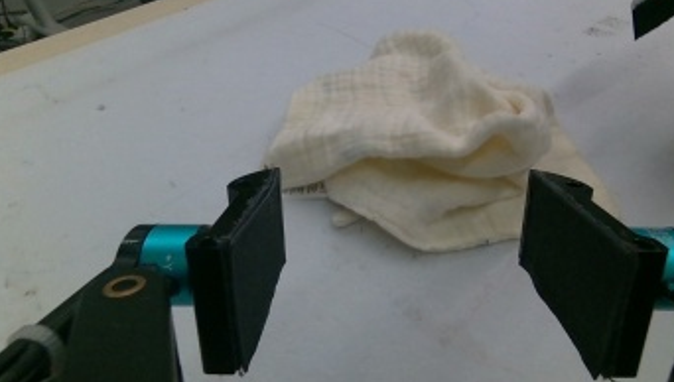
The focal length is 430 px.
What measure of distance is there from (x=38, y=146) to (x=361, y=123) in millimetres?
211

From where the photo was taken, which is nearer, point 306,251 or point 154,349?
point 154,349

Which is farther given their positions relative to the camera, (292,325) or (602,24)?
(602,24)

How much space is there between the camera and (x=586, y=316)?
0.077 meters

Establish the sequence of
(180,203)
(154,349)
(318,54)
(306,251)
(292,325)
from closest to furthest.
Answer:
(154,349), (292,325), (306,251), (180,203), (318,54)

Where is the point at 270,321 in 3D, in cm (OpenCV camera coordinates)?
(-3.0, 6.0, 20.0)

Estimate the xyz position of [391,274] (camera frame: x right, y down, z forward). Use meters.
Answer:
(0.027, 0.042, 0.213)

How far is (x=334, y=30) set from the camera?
0.374 metres

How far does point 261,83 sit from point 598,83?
25.8 centimetres

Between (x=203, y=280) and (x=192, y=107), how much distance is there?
25.7 centimetres

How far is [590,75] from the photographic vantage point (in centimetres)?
32.0

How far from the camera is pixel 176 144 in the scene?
0.281m

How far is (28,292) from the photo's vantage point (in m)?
0.214

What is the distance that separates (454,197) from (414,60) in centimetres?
9.5

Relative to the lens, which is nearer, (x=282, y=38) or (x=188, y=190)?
(x=188, y=190)

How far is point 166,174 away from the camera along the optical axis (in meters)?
0.264

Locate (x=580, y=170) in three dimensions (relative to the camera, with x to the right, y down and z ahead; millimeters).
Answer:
(151, -13, 255)

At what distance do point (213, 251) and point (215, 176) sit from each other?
197 mm

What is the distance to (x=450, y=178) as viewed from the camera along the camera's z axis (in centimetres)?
22.7

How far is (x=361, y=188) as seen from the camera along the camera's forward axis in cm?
23.0

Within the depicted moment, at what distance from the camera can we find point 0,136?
0.954 ft

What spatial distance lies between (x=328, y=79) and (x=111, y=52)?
0.670 feet

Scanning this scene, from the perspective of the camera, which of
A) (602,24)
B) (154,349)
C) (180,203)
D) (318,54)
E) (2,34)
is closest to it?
(154,349)
